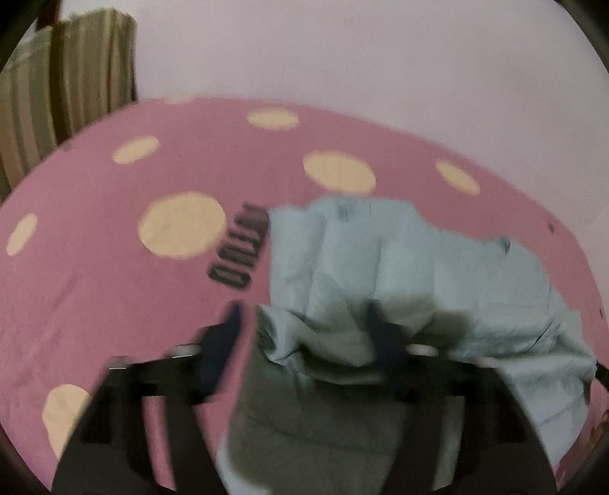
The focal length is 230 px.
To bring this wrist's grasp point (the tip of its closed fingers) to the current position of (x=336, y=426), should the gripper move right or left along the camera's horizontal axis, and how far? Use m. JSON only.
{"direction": "right", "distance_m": 0.022}

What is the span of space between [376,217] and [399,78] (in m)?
0.424

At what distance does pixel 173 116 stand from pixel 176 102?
0.151m

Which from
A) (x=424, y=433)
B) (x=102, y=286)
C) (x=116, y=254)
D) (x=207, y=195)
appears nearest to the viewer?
(x=424, y=433)

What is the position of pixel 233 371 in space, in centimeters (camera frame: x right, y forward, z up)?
(-5.0, 14.9, -8.9)

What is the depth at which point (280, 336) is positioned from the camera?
0.140 m

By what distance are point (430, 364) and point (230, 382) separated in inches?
5.41

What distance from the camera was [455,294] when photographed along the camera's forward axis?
18.1 centimetres

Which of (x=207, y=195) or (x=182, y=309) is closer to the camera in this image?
(x=182, y=309)

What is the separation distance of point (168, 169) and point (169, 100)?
47.3 centimetres

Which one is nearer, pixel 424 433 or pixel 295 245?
pixel 424 433

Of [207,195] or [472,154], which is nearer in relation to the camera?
[207,195]

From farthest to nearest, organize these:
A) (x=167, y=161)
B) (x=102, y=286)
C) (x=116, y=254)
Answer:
(x=167, y=161)
(x=116, y=254)
(x=102, y=286)

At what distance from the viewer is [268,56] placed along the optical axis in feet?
1.473

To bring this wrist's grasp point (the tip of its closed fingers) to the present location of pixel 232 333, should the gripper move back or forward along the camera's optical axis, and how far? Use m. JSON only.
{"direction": "back", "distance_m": 0.044}

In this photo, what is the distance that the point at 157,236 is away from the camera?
0.218 m

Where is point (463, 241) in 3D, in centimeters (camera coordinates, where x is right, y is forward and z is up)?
(20.4, 24.8, 0.9)

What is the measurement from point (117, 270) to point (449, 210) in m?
0.432

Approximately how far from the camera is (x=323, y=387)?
139 millimetres

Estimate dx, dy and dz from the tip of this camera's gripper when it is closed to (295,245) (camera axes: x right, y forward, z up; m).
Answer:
(-0.005, 0.048, 0.037)

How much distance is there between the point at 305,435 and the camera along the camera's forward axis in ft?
0.377

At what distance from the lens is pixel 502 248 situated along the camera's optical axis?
25.1cm

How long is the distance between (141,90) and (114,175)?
0.639 metres

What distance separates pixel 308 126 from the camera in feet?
1.368

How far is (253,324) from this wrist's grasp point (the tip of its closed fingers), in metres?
0.063

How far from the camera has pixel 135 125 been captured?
1.367ft

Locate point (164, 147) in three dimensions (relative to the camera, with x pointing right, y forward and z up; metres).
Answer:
(-0.245, 0.340, 0.180)
